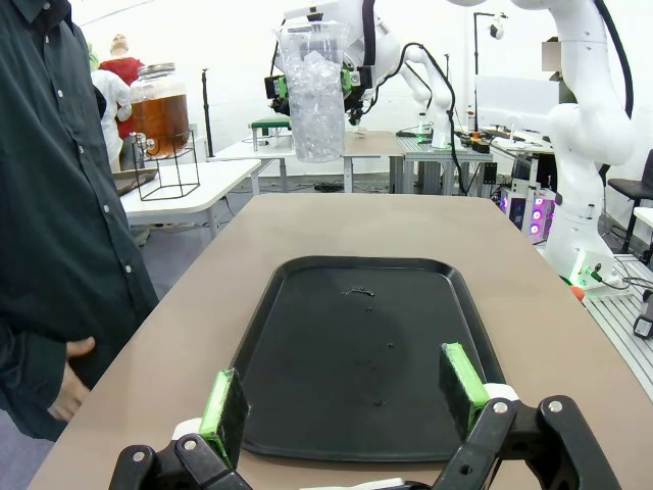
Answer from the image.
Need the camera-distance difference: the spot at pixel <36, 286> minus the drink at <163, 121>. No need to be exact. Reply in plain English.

Just about -0.5 m.

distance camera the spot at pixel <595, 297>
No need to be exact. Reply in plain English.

I'd estimate 0.7 m.

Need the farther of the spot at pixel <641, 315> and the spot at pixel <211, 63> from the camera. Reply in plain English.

I think the spot at pixel <211, 63>.

